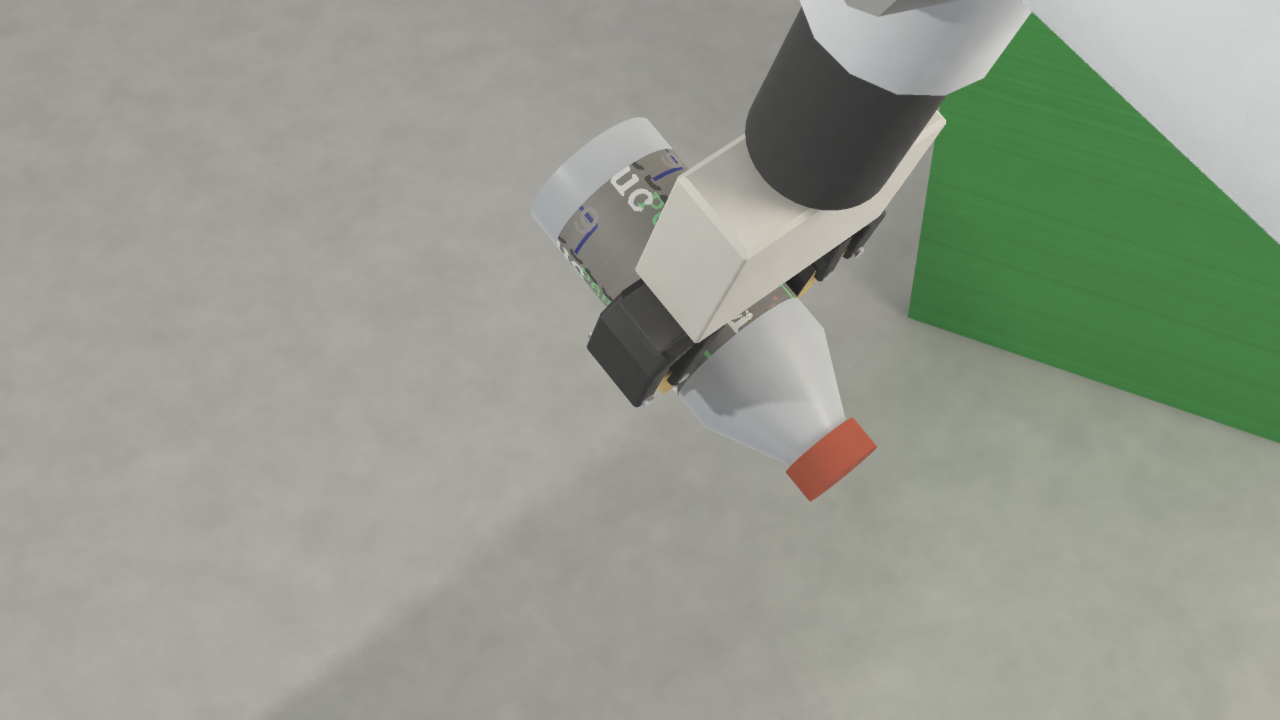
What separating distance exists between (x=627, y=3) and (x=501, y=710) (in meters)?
1.19

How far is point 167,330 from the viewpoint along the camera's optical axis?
79.67 inches

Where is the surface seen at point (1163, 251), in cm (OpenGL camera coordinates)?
(54.6, 11.3, -179.1)

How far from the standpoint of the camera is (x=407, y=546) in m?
1.80

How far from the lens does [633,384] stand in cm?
55.2

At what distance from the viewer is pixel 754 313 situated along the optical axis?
22.67 inches

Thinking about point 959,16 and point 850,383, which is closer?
point 959,16

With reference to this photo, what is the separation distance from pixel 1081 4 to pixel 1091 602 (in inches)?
60.47

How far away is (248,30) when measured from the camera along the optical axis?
2437 millimetres

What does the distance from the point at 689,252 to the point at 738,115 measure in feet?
6.00

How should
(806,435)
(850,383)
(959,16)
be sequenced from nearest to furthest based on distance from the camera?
(959,16) → (806,435) → (850,383)

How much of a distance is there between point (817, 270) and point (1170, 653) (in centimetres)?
125.3

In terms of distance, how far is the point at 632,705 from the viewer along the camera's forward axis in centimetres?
166.7

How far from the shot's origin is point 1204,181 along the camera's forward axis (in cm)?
171.1

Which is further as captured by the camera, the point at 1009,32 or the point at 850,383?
the point at 850,383

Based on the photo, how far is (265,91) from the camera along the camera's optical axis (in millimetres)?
2339

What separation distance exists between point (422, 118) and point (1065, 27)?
204.2 cm

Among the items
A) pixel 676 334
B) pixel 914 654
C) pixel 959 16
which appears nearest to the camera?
pixel 959 16

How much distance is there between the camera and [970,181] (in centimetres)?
184.9

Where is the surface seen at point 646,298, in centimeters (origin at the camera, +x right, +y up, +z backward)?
(0.2, 1.9, -53.3)

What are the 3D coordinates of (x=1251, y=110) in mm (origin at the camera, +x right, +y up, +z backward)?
(89, 36, -251)

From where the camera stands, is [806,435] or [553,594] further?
[553,594]

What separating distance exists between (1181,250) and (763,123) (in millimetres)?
1415
